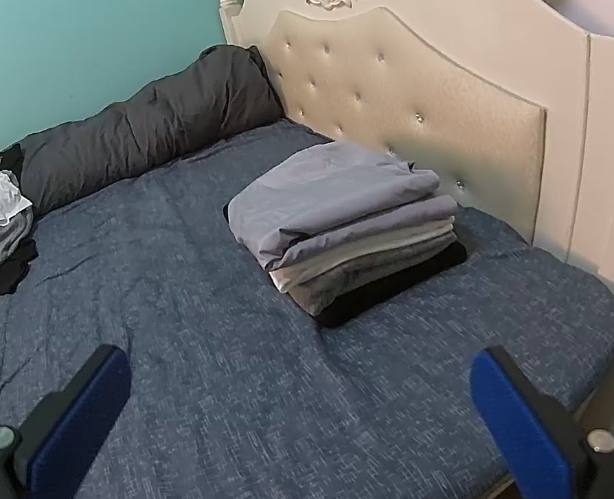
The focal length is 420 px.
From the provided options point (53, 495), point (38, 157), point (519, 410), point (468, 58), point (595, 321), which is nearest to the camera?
point (53, 495)

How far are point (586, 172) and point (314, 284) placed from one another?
0.376m

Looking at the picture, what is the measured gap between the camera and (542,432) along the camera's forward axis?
7.5cm

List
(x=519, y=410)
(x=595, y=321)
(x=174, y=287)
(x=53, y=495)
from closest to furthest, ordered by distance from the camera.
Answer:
(x=53, y=495), (x=519, y=410), (x=595, y=321), (x=174, y=287)

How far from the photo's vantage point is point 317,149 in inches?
27.72

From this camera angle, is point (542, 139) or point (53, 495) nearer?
point (53, 495)

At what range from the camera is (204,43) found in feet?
4.319

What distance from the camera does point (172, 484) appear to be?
1.288 ft

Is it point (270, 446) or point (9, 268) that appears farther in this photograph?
point (9, 268)

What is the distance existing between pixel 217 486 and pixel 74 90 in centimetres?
129.6

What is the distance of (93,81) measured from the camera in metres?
1.197

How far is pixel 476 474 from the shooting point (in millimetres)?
345

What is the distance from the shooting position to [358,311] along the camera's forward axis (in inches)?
21.70

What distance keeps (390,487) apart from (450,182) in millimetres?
507

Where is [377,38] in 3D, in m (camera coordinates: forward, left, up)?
(0.683, -0.127, 0.376)

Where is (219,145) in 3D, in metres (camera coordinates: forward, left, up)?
(1.135, 0.243, 0.289)

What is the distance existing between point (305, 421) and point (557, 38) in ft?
1.744

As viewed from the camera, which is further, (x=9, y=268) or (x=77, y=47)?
(x=77, y=47)

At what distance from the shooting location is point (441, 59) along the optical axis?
1.904ft

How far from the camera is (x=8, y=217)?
2.971 feet

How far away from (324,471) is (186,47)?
1.359 m

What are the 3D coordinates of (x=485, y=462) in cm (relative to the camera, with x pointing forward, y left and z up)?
(34.9, -17.3, -20.9)

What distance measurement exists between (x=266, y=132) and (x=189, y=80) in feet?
0.881
